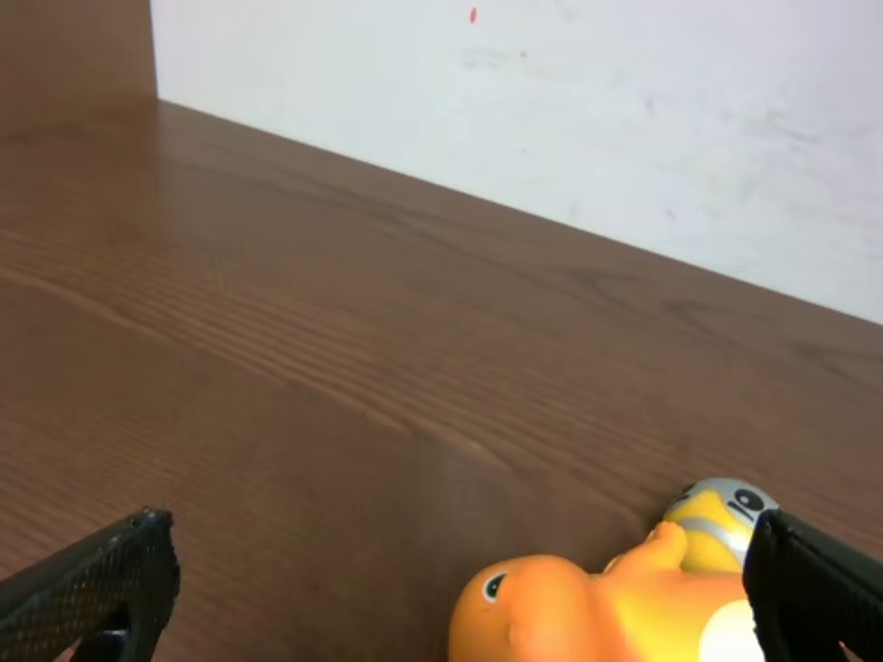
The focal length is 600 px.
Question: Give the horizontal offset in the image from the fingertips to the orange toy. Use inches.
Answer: 2.7 in to the right.

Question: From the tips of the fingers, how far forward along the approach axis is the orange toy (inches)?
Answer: About 2.9 in.

